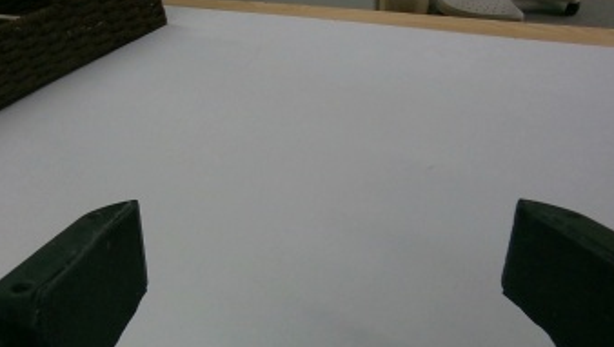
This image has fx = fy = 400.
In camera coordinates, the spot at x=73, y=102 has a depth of 397 mm.
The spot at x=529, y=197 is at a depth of 238 mm.
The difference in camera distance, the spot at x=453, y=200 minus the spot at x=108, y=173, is -57 mm.
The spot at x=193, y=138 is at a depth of 324 mm.
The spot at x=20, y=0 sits 417 mm from the camera.
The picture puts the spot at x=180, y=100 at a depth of 375 mm.
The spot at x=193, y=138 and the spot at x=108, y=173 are 71 mm apart.
